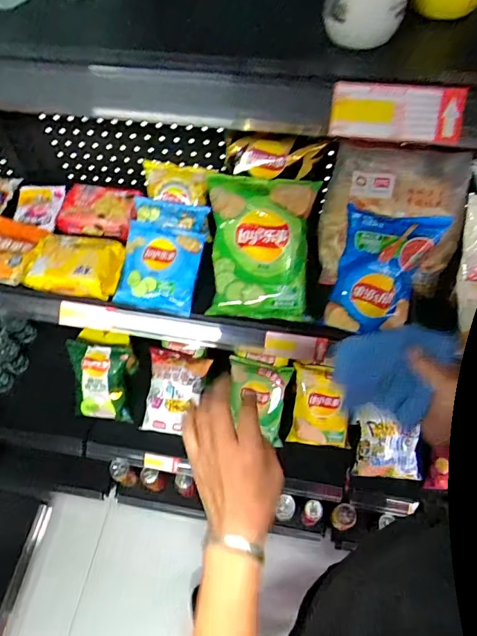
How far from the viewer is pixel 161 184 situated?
0.769m

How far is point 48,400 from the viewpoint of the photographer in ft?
4.237

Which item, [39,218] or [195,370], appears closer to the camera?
[39,218]

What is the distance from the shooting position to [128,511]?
4.651ft

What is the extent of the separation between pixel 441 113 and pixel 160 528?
141.5 centimetres

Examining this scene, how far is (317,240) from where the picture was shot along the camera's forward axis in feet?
2.278

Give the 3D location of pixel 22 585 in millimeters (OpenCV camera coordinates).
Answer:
(-676, 836, 1372)

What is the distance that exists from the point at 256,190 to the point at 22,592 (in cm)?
143.5

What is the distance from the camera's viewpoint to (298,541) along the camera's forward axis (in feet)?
4.569

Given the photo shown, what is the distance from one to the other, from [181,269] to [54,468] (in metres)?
1.037

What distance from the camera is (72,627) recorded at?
1.331 m

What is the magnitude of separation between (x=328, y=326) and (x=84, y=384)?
2.398 ft

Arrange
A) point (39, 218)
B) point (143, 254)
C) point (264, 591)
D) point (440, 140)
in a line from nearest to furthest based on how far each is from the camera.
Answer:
point (440, 140) → point (143, 254) → point (39, 218) → point (264, 591)

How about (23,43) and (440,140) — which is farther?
(23,43)

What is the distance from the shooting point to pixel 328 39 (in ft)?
1.149

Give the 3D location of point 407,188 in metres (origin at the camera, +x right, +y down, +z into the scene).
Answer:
(0.234, -0.180, 0.607)

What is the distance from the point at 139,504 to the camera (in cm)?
141.5

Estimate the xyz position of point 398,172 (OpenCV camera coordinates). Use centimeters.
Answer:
(21.9, -20.0, 60.2)

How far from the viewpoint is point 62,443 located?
1195 millimetres

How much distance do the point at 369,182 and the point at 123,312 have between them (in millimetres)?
428

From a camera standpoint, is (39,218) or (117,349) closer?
(39,218)

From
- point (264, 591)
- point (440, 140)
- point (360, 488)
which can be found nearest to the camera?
point (440, 140)

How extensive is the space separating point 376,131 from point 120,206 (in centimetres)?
54.4
